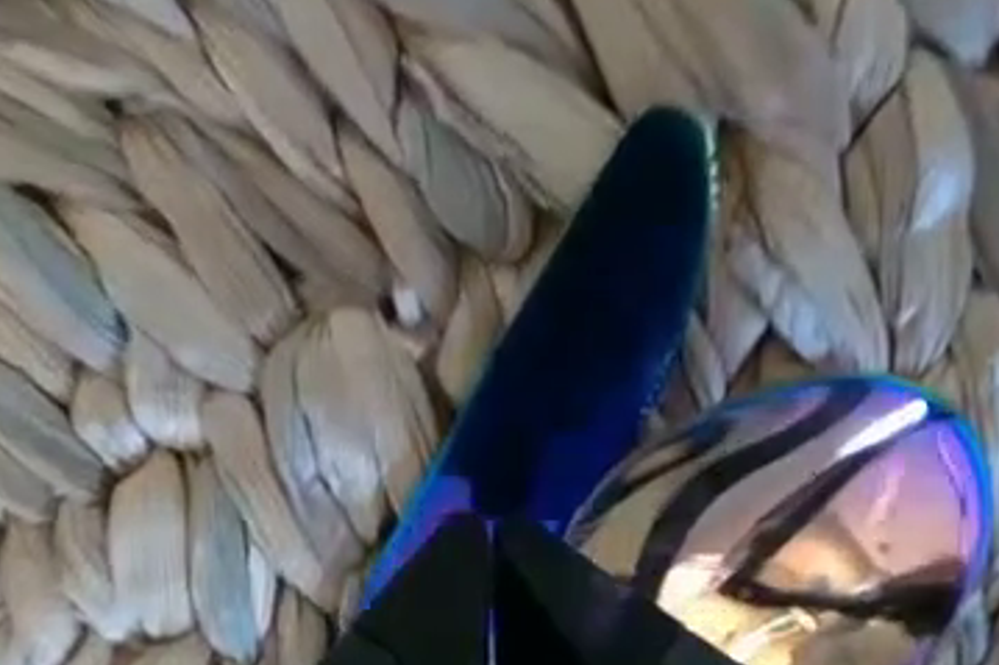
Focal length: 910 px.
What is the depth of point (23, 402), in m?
0.126
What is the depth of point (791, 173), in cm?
10.2
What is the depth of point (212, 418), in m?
0.124
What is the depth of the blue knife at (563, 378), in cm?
10.9
